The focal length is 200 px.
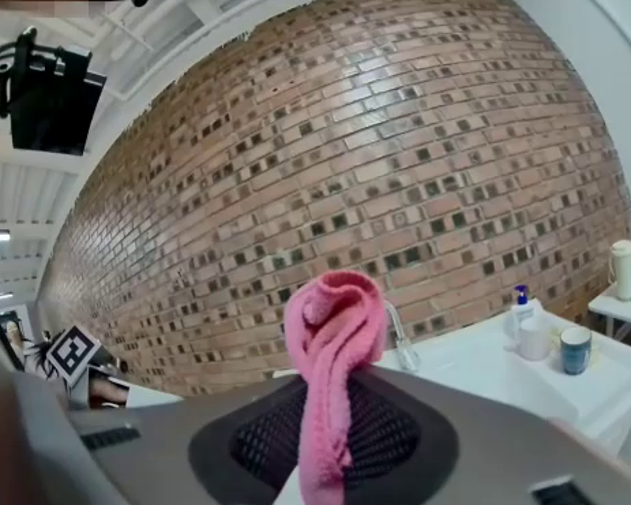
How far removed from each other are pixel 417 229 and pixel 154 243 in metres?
1.179

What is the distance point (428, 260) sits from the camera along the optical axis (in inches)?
23.82

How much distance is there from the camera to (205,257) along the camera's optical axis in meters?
0.820

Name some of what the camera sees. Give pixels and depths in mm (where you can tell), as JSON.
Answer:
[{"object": "cloth", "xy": [333, 373]}, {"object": "faucet", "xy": [399, 337], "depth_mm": 568}]

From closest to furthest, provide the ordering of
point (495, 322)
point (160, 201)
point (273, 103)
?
point (495, 322) → point (273, 103) → point (160, 201)

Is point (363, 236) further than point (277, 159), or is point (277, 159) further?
point (277, 159)

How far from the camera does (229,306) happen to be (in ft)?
2.618

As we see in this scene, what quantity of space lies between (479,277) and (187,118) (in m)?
1.426

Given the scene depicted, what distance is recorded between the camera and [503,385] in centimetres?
34.3

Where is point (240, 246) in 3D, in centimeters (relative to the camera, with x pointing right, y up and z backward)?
(-28.8, 2.5, -77.2)

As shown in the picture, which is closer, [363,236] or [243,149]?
[363,236]

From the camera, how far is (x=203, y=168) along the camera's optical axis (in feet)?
2.666

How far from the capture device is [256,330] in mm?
770

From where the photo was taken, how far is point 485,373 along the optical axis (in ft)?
1.335

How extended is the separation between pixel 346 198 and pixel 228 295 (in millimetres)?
592

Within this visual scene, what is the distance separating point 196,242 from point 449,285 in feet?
3.242

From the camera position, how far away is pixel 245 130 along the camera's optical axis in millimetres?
760

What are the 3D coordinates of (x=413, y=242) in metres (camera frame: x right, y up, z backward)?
(0.313, 0.035, -0.616)
